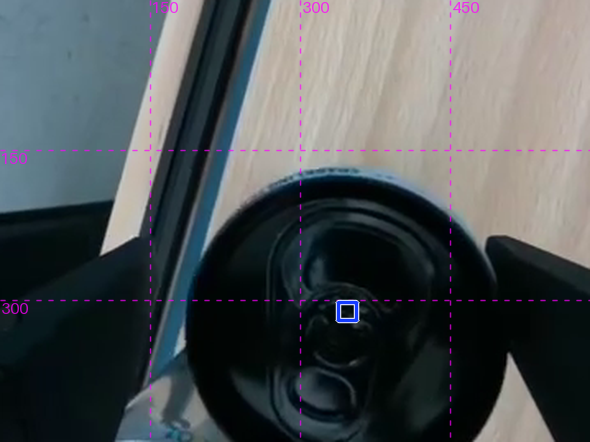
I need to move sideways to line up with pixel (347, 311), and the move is 0.4 centimeters to the right.
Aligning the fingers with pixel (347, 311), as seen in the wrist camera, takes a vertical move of 0.3 centimeters down.
